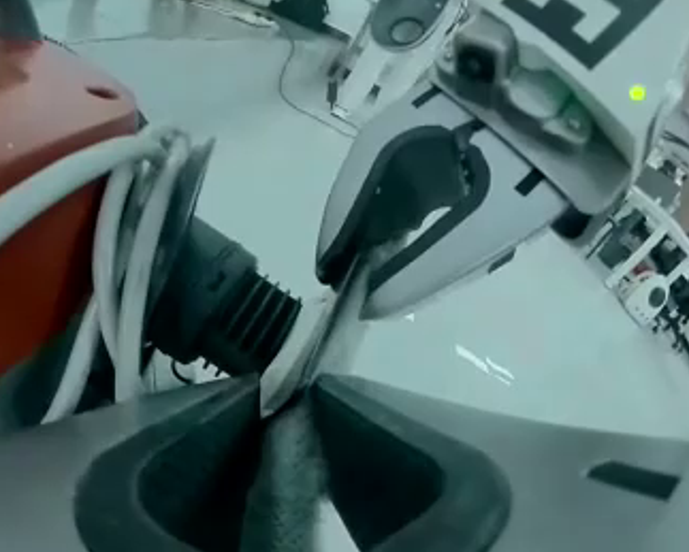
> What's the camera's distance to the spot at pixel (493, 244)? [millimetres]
131
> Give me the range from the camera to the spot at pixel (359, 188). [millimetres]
154
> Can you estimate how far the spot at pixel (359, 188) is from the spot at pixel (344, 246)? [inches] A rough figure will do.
1
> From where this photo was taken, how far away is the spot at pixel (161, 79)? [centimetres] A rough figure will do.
62
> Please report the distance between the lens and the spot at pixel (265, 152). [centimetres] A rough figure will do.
104
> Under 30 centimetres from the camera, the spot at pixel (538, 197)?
yes
